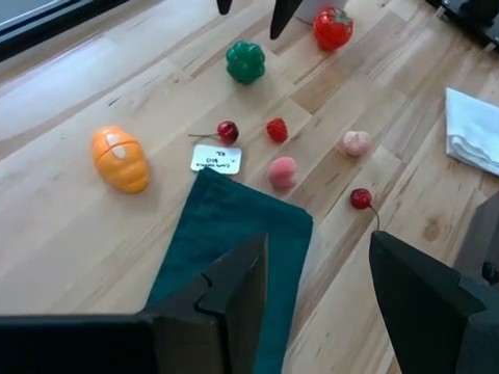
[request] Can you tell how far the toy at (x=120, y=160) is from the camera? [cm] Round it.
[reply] Close to 30 cm.
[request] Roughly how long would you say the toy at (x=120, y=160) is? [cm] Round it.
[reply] Roughly 6 cm.
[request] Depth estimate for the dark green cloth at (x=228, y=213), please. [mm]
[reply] Estimated at 325 mm.
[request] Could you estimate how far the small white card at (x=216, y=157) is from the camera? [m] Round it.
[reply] I'd say 0.36 m.
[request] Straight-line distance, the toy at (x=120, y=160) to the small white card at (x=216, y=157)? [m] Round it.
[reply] About 0.09 m, straight-line.
